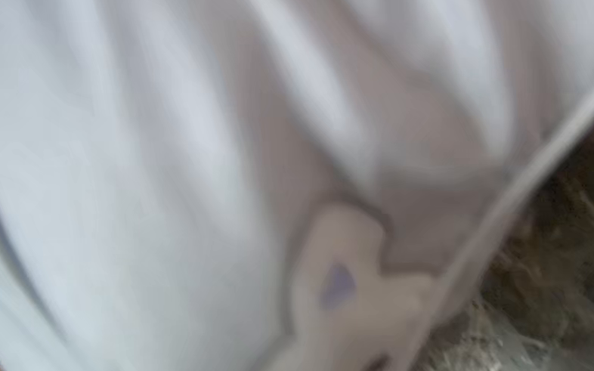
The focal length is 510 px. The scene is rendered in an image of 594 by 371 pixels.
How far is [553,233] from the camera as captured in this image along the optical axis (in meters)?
0.130

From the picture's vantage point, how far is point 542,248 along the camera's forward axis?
132 millimetres

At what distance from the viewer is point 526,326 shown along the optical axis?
0.135 meters

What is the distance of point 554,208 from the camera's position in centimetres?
13.0

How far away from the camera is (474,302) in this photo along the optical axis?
145 millimetres
